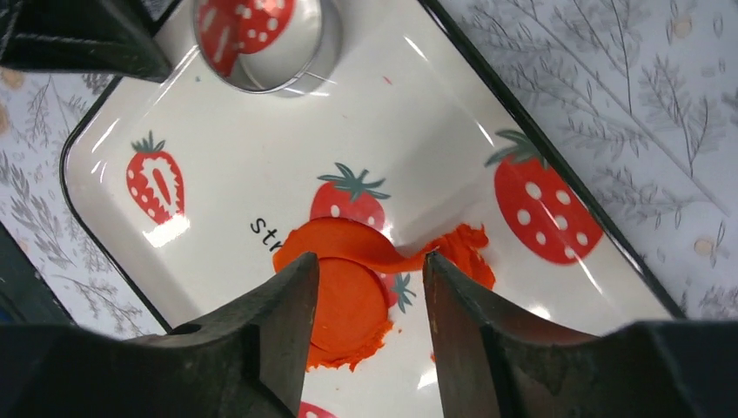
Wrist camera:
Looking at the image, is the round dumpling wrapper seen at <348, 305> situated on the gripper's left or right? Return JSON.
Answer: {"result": "left"}
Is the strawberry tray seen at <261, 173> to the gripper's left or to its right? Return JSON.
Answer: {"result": "left"}
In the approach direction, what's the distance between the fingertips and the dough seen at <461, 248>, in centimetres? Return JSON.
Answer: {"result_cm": 3.8}
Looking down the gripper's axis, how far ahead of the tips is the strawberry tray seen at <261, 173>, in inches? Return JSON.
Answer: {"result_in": 3.5}
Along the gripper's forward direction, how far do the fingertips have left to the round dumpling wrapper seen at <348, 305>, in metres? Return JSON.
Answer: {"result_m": 0.025}
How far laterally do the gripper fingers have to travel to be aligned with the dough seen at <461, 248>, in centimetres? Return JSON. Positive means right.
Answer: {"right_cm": 5.1}
